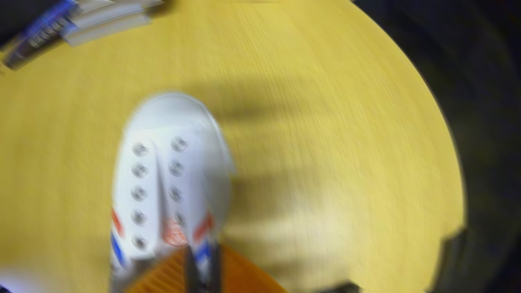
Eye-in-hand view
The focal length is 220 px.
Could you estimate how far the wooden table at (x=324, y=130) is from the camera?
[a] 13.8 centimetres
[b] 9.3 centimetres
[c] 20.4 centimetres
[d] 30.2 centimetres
[c]
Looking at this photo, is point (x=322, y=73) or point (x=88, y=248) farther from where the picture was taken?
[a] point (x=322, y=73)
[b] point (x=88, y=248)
[a]
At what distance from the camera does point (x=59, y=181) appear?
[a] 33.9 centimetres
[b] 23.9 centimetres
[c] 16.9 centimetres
[c]
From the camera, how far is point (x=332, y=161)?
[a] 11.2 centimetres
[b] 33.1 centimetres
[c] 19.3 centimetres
[c]
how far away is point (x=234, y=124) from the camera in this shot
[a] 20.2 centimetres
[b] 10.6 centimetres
[a]
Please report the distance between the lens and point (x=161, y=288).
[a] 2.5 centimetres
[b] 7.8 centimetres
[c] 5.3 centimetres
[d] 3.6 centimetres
[b]
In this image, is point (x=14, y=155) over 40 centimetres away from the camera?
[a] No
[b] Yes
[a]
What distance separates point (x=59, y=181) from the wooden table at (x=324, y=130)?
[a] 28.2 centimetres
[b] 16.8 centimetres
[a]
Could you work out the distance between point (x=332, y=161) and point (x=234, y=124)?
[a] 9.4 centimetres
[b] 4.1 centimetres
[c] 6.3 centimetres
[a]
